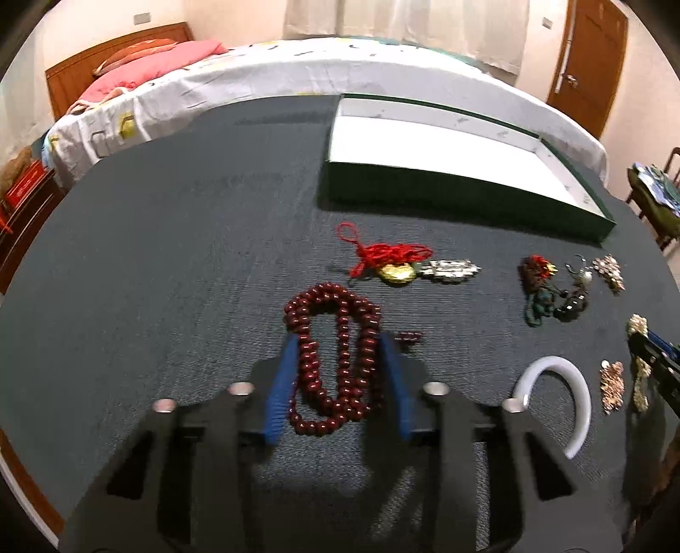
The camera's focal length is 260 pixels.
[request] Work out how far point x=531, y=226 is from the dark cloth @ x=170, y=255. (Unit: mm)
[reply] Roughly 303 millimeters in a straight line.
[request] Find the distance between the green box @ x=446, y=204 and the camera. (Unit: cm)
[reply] Estimated at 18.9 centimeters.
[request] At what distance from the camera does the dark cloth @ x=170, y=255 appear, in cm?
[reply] I'd estimate 16.0 centimeters.
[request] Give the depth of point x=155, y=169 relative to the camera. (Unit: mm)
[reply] 240 millimeters.
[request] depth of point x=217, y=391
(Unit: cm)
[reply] The camera is 11.0 centimeters from point x=217, y=391.
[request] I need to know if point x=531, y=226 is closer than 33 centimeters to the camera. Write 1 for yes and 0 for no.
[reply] 1
